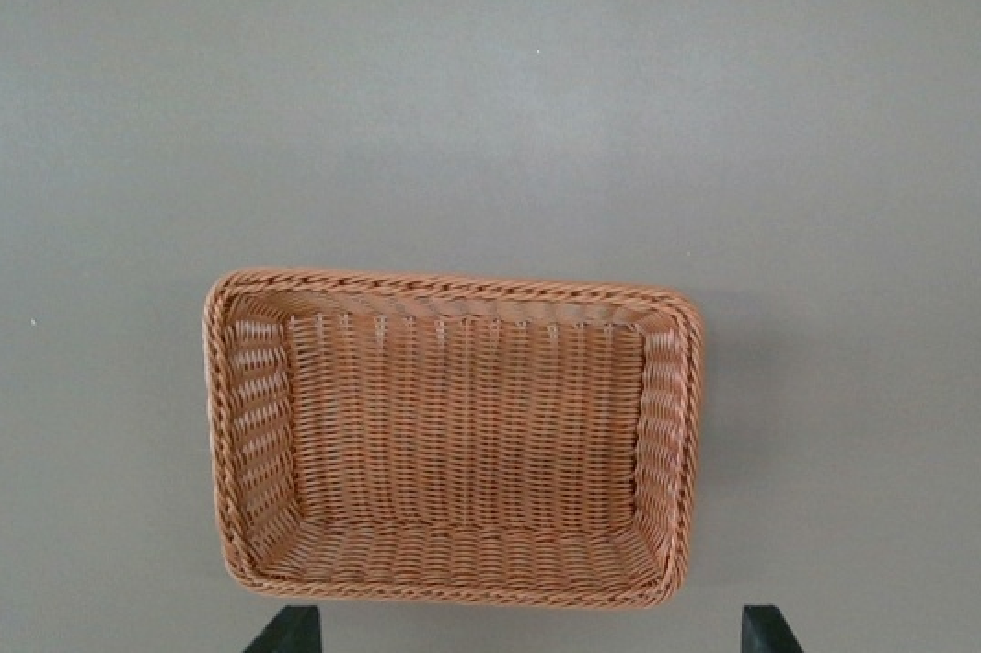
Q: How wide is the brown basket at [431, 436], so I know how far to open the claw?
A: 23.7 cm
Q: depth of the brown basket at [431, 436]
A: 56.2 cm
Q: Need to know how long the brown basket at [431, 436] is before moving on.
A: 34.0 cm
